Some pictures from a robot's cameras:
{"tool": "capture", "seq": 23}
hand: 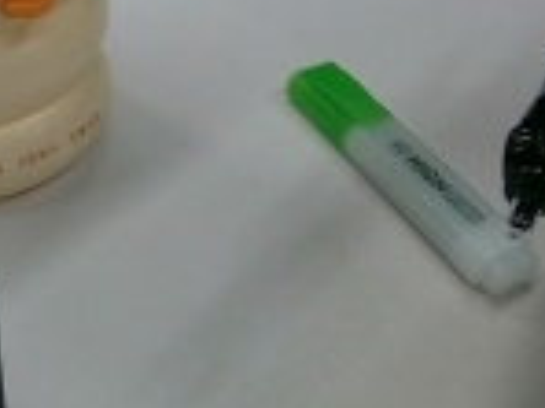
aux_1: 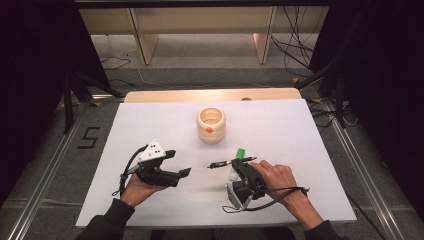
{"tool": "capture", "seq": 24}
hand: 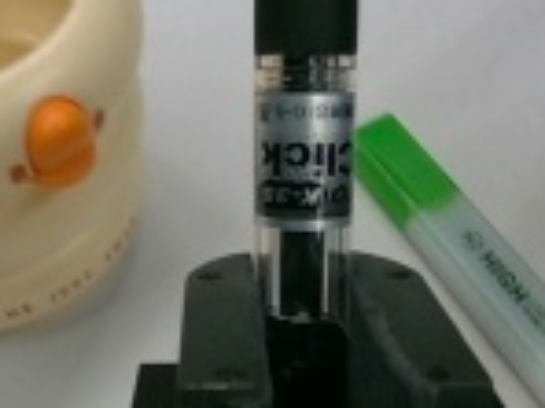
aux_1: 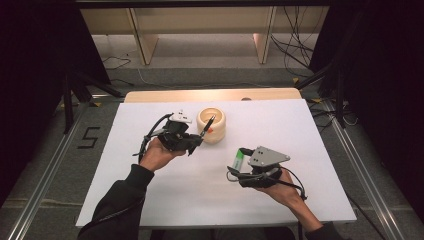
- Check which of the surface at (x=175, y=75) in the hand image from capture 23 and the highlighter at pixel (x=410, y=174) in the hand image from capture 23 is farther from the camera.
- the surface at (x=175, y=75) in the hand image from capture 23
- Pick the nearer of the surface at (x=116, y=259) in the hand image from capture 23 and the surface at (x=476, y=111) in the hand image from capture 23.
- the surface at (x=116, y=259) in the hand image from capture 23
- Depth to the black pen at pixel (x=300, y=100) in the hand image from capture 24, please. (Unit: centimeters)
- ~9.0 centimeters
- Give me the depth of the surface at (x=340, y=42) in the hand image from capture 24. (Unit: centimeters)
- ~9.0 centimeters
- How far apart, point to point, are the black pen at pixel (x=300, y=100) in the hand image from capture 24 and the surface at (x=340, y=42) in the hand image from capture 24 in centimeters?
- ~0.8 centimeters
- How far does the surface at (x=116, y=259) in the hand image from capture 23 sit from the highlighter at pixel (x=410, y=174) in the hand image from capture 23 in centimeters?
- ~10.6 centimeters
